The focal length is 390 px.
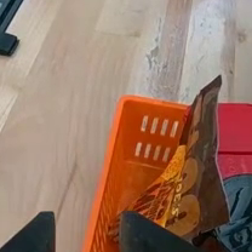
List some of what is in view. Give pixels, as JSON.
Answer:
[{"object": "taco seasoning packet", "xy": [192, 176]}, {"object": "orange basket", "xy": [131, 199]}]

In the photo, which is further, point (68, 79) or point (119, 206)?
point (68, 79)

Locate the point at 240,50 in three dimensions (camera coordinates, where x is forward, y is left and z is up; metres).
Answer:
(0.421, -0.110, 0.073)

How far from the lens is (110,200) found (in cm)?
25.5

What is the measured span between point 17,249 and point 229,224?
112 mm

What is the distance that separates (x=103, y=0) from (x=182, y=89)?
153mm

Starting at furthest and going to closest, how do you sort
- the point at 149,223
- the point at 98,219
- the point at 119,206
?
the point at 119,206, the point at 98,219, the point at 149,223

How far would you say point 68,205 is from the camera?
0.283 m

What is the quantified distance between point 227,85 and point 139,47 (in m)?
0.091

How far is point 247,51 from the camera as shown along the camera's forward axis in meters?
0.421

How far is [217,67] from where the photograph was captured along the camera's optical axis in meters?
0.402

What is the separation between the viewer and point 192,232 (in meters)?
0.168

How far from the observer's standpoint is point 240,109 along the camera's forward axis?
266 mm

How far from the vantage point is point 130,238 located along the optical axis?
0.093m

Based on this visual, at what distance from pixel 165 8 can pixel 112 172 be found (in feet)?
0.866

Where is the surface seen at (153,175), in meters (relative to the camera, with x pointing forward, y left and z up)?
(0.299, -0.019, -0.037)

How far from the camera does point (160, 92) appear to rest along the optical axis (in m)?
0.370

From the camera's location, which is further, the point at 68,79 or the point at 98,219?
the point at 68,79
